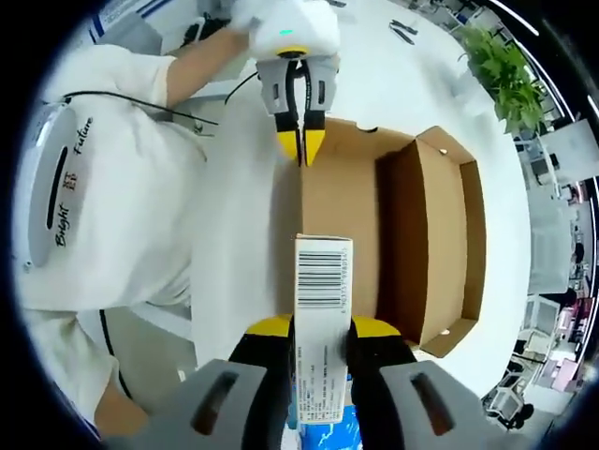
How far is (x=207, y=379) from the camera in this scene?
0.044m

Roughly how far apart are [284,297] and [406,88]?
0.535m

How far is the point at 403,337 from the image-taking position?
0.767ft

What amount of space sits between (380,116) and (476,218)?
0.266m

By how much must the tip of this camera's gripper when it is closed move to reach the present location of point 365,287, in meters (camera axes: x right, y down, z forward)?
(0.063, 0.033, 0.152)

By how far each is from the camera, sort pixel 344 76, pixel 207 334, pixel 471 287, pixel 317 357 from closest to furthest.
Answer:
pixel 317 357 → pixel 207 334 → pixel 471 287 → pixel 344 76

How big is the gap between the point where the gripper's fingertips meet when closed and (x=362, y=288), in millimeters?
166

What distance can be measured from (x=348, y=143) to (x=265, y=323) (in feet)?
0.801

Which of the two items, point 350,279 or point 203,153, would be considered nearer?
point 350,279

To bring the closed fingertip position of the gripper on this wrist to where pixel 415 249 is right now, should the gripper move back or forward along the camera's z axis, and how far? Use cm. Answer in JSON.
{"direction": "forward", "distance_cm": 10.8}

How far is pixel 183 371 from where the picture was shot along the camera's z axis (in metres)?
0.233

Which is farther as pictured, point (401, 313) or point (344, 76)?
point (344, 76)

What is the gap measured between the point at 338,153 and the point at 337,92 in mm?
157

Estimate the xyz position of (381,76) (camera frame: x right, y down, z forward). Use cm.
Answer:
(15.9, -36.8, 35.1)

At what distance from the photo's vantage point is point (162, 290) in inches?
9.54

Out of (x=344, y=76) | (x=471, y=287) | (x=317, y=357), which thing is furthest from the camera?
(x=344, y=76)

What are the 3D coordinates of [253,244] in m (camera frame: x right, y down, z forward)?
(-0.086, 0.021, 0.260)

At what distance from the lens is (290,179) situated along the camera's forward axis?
0.918ft

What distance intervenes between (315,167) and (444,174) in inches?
7.91

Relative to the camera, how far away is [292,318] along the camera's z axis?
9.9 cm

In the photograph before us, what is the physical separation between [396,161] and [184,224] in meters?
0.330

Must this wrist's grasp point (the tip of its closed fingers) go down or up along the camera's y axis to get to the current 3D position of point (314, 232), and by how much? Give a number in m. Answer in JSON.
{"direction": "up", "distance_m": 0.049}

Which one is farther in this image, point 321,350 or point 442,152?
point 442,152

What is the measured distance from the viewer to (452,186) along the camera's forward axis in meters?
0.260

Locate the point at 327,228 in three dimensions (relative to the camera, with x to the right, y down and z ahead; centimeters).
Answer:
(1.6, 0.0, 27.7)

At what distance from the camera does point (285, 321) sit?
94 millimetres

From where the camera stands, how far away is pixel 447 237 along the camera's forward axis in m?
0.238
